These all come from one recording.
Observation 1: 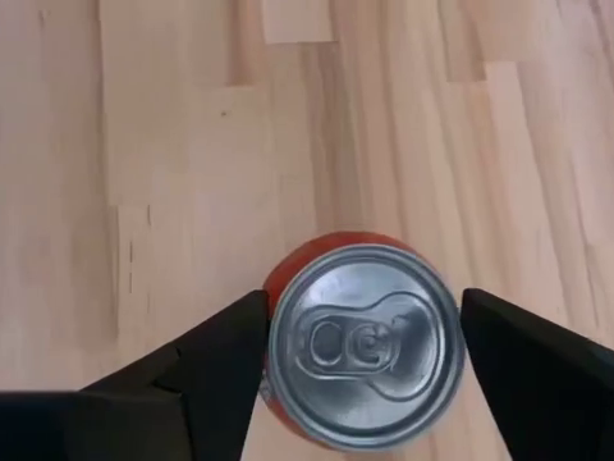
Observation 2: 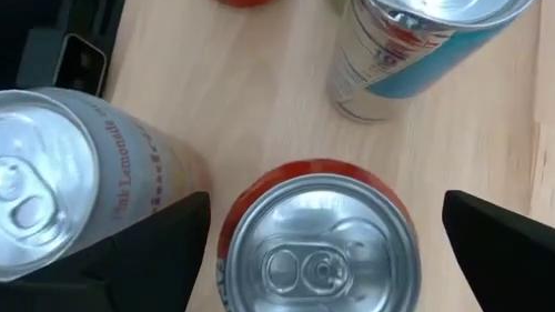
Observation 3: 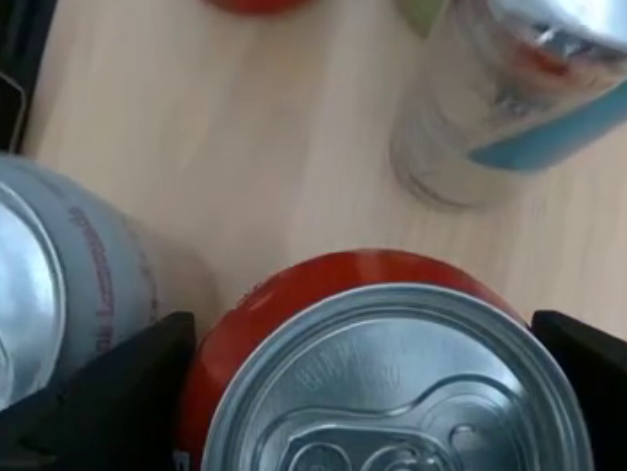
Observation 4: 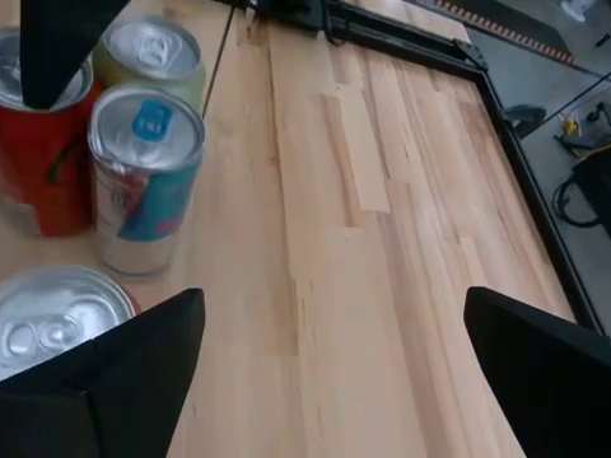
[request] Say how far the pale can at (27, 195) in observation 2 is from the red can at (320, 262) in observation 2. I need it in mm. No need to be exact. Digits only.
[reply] 82
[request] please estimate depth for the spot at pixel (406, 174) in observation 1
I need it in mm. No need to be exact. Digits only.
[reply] 244
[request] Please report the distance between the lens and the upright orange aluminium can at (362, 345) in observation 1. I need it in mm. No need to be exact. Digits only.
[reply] 108
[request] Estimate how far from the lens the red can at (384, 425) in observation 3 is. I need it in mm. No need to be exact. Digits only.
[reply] 77
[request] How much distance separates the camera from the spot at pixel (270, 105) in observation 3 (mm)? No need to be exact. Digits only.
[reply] 228
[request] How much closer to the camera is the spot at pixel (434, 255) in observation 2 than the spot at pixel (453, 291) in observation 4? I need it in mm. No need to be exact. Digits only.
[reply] 208
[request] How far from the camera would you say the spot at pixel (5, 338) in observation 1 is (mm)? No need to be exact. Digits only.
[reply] 215
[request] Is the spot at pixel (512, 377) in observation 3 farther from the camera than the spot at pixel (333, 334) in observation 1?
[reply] No.
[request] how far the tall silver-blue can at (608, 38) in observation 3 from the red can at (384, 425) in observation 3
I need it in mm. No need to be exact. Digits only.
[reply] 71
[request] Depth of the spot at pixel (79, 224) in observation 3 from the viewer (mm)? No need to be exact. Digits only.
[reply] 111
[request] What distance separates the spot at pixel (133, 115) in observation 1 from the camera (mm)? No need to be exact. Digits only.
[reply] 238
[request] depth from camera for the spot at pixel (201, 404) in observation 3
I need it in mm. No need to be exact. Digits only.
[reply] 82
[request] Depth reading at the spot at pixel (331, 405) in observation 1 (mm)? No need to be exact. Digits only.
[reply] 104
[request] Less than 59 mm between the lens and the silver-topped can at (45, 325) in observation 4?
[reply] No.
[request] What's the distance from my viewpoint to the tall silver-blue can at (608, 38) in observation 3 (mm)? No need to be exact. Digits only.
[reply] 93
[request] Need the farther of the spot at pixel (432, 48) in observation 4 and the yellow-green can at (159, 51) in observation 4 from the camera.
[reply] spot at pixel (432, 48) in observation 4
